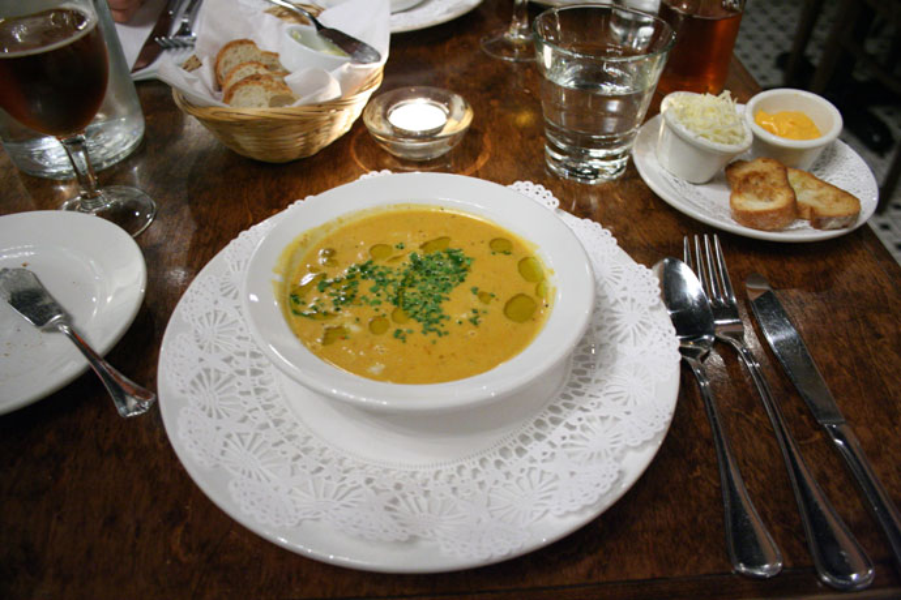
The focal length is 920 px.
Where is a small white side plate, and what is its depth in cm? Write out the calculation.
Location: (716, 191)
Endpoints: (643, 178), (878, 198)
Size in pixels = sqrt((878 - 643)**2 + (198 - 178)**2) = 236 px
Physical size ~ 16.6 cm
Depth = focal length * physical size / size in pixels = 920 * 16.6 / 236 = 64.7 cm
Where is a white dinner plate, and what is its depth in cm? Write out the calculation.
Location: (417, 457)
Endpoints: (170, 441), (671, 418)
Size in pixels = sqrt((671 - 170)**2 + (441 - 418)**2) = 502 px
Physical size ~ 24.9 cm
Depth = focal length * physical size / size in pixels = 920 * 24.9 / 502 = 45.6 cm
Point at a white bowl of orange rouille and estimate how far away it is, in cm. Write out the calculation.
Location: (419, 294)
Endpoints: (242, 294), (592, 291)
Size in pixels = sqrt((592 - 242)**2 + (294 - 291)**2) = 350 px
Physical size ~ 19.3 cm
Depth = focal length * physical size / size in pixels = 920 * 19.3 / 350 = 50.7 cm
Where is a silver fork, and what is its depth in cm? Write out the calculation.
Location: (808, 496)
Endpoints: (694, 240), (853, 587)
Size in pixels = sqrt((853 - 694)**2 + (587 - 240)**2) = 382 px
Physical size ~ 18.4 cm
Depth = focal length * physical size / size in pixels = 920 * 18.4 / 382 = 44.3 cm
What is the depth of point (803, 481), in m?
0.458
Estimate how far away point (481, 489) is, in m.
0.440
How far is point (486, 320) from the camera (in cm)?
50.2
